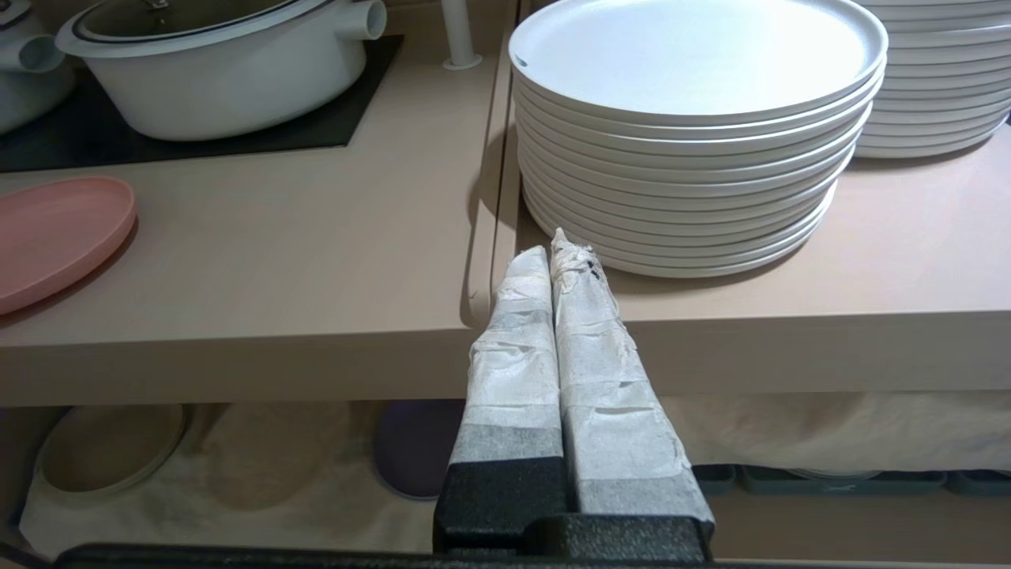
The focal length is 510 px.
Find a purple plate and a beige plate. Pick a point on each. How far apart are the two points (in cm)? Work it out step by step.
Purple plate: pixel (415, 442), depth ~ 73.1 cm
Beige plate: pixel (110, 446), depth ~ 79.5 cm
Gap across the image ~ 49.7 cm
Depth gap = 79.5 - 73.1 = 6.4 cm
Total distance = sqrt(gap across the image**2 + depth gap**2) = sqrt(49.7**2 + 6.4**2) = 50.1 cm
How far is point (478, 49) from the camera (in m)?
0.705
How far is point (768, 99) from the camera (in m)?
0.271
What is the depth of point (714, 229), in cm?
30.8
